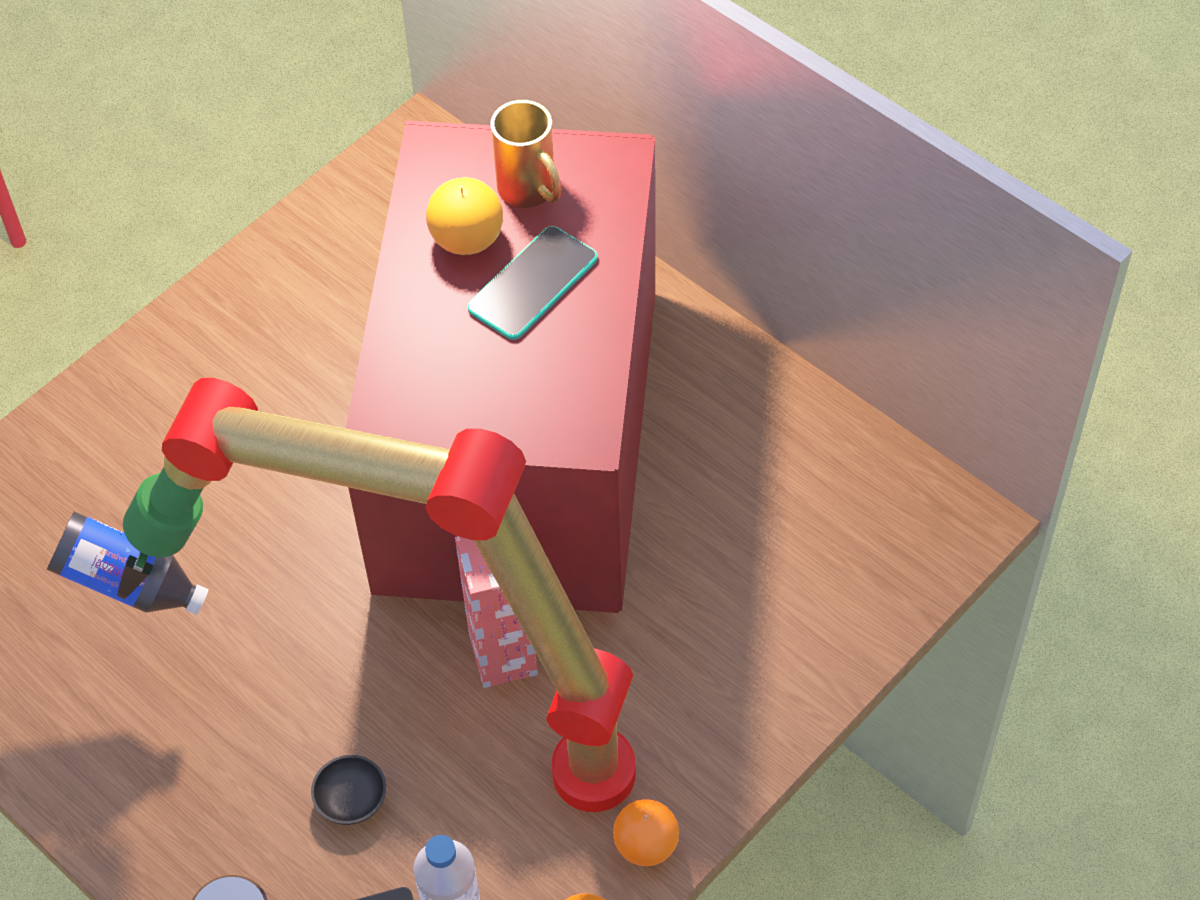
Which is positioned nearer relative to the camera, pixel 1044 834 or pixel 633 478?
pixel 633 478

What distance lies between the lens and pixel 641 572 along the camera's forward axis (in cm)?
255.1

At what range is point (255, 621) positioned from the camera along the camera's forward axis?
2.53m

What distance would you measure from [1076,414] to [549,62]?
777 mm

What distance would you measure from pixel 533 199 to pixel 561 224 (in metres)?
0.04

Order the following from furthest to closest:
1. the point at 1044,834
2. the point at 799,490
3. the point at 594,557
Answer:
the point at 1044,834 > the point at 799,490 > the point at 594,557

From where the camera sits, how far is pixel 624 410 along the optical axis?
91.41 inches

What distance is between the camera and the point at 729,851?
7.733 ft

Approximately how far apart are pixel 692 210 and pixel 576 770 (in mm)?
718

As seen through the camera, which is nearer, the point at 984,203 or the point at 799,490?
the point at 984,203

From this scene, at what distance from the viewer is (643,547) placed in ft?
8.43

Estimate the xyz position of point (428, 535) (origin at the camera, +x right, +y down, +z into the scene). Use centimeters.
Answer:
(-18.7, 9.3, 242.1)

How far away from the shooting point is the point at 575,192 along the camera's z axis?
2490 millimetres

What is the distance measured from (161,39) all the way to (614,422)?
2242 mm

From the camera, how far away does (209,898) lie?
230.3cm

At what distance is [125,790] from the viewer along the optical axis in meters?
2.41

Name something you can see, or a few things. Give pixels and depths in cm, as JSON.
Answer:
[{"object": "mug", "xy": [524, 155], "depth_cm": 240.6}, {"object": "bottle", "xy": [445, 871], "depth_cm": 221.3}]

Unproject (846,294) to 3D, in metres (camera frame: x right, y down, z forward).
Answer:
(0.283, -0.179, 2.554)
